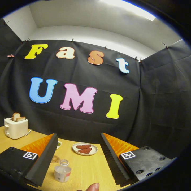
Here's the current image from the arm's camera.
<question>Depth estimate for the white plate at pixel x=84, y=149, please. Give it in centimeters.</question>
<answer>53.6 centimeters</answer>
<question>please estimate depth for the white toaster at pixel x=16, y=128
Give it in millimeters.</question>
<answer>368 millimeters</answer>
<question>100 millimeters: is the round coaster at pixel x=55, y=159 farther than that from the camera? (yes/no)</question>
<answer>yes</answer>
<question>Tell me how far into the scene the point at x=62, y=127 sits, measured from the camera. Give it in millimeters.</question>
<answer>770 millimeters</answer>
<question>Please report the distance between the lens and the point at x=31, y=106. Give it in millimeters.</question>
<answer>741 millimeters</answer>
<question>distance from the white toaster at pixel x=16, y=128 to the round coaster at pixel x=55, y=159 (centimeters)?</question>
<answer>37.5 centimeters</answer>
